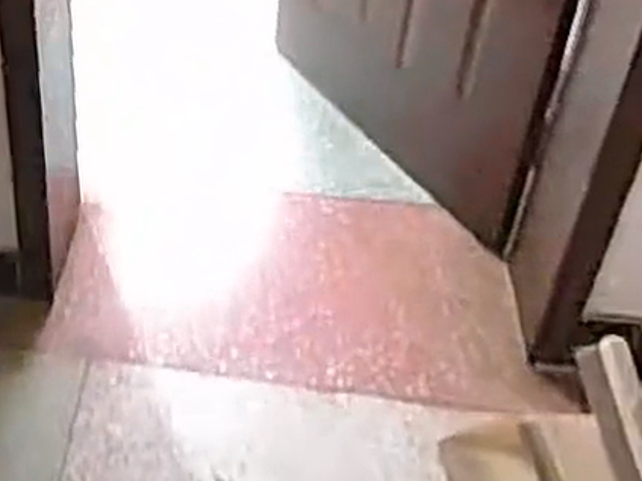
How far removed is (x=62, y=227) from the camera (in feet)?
6.043

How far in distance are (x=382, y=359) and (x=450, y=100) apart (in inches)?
21.23

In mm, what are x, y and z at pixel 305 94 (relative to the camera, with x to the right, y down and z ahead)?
(-45, -358, 2604)

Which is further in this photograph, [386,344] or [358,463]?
[386,344]

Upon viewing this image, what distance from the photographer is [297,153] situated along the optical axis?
7.781 feet

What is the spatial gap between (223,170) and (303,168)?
0.567 ft

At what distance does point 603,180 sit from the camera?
5.853ft

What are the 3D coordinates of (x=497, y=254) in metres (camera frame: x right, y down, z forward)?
(0.315, 0.024, 2.124)

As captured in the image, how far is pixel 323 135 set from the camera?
2416 millimetres

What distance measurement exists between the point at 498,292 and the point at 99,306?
28.53 inches

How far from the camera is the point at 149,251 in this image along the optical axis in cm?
204.2

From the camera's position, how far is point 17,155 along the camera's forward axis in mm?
1706

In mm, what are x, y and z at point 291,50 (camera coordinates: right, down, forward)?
(-77, -467, 2607)

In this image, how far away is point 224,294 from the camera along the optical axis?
2002 millimetres

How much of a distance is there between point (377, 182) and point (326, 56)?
35.7cm

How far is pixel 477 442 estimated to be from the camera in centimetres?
179.0

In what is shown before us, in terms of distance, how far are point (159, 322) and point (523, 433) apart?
0.626 metres

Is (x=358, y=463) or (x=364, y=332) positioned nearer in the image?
(x=358, y=463)

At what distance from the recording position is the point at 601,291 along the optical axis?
1.827 meters

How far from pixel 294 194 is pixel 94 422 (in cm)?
71.6
